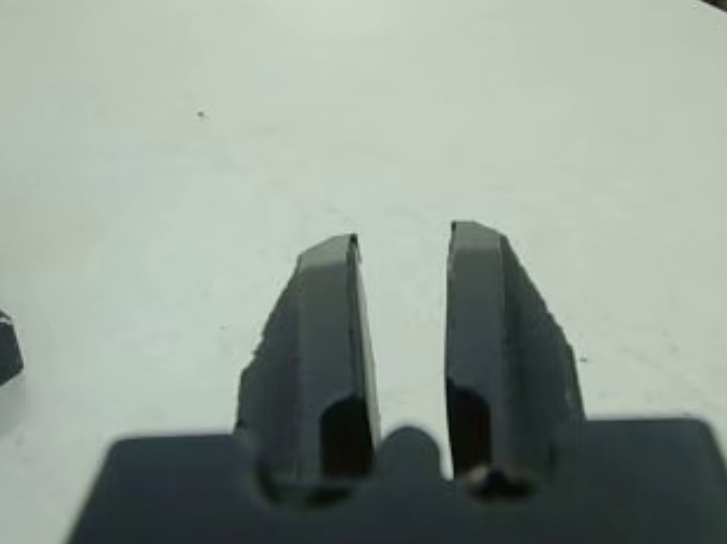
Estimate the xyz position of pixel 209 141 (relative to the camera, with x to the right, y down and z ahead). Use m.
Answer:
(-0.061, -0.052, 0.283)

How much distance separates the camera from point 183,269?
23.2 centimetres

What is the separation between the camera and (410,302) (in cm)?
24.0

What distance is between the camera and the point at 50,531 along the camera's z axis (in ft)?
0.548

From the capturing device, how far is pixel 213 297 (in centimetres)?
22.6

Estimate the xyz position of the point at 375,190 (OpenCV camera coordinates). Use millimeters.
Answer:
(5, -33, 281)

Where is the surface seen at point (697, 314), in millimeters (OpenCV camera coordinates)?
(132, 17, 264)

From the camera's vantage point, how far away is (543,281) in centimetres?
26.1

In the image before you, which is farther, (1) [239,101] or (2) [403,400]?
(1) [239,101]

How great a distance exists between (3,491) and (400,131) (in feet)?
0.688

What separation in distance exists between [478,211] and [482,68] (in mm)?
124

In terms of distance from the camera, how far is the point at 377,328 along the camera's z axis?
22.9cm

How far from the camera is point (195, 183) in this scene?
263 mm

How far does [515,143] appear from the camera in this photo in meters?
0.327

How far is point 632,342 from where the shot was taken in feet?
0.808

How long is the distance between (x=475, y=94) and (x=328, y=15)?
0.095 metres

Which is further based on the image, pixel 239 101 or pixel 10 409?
pixel 239 101

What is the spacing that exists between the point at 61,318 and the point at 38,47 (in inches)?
6.05

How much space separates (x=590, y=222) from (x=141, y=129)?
0.618 feet

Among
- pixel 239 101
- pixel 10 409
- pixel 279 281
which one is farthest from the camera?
pixel 239 101

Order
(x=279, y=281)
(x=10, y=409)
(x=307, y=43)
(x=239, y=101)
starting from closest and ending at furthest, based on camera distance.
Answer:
(x=10, y=409)
(x=279, y=281)
(x=239, y=101)
(x=307, y=43)

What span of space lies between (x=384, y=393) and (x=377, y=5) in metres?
0.273
